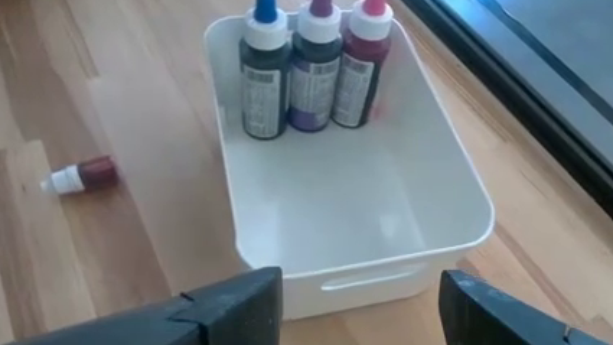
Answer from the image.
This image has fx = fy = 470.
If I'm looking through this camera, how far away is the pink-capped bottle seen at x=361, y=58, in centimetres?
about 32.6 centimetres
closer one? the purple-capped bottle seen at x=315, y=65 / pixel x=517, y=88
the purple-capped bottle seen at x=315, y=65
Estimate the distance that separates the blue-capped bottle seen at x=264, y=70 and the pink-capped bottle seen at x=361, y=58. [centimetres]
about 6.8 centimetres
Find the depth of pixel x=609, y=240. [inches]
about 13.4 inches
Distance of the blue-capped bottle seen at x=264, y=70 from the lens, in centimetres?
about 31.1 centimetres
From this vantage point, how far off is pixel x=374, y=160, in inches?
about 14.2 inches
